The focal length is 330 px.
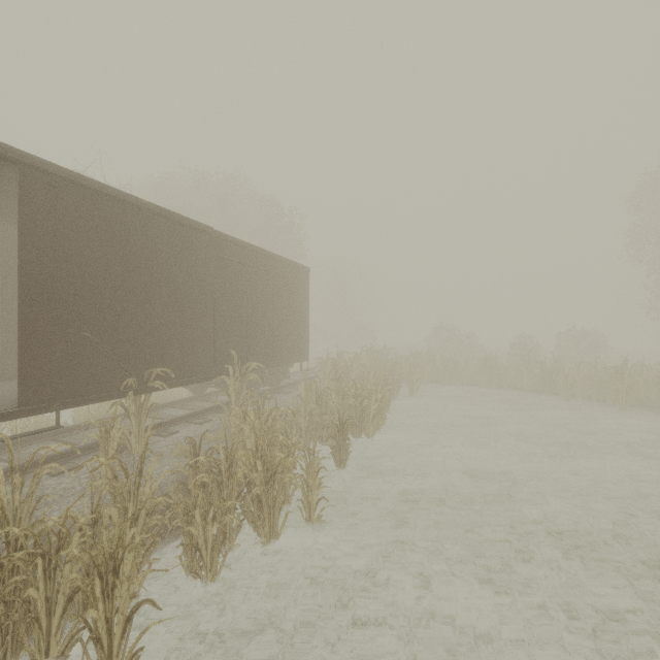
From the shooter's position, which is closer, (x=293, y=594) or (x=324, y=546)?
(x=293, y=594)

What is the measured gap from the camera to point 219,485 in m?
4.87

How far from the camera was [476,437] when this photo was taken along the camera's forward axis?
32.8ft

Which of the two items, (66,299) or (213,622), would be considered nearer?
(213,622)

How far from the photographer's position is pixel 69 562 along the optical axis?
307cm

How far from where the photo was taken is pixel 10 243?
7145 mm

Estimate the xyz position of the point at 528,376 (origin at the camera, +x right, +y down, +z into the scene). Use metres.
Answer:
(10.02, 2.37, 16.66)

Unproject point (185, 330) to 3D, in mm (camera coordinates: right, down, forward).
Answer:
(-3200, 11, 7289)

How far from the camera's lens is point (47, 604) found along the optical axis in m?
3.04

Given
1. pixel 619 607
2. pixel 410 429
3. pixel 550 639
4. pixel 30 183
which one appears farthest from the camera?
pixel 410 429

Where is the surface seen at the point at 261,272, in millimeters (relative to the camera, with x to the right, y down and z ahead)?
(-2078, -1734, 10000)

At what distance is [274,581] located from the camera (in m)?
4.43

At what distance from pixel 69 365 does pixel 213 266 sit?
3.82 meters

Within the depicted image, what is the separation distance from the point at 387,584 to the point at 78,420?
342 inches

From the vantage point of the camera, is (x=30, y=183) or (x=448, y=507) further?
(x=448, y=507)

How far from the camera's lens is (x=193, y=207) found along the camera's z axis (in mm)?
24250

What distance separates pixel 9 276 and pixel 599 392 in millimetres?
20213

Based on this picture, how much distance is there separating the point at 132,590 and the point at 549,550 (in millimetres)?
5639

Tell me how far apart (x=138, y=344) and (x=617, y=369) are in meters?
15.8

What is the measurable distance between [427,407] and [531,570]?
8.99 m

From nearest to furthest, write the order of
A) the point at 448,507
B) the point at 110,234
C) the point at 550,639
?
the point at 550,639 < the point at 110,234 < the point at 448,507

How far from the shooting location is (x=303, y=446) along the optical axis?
5793 millimetres
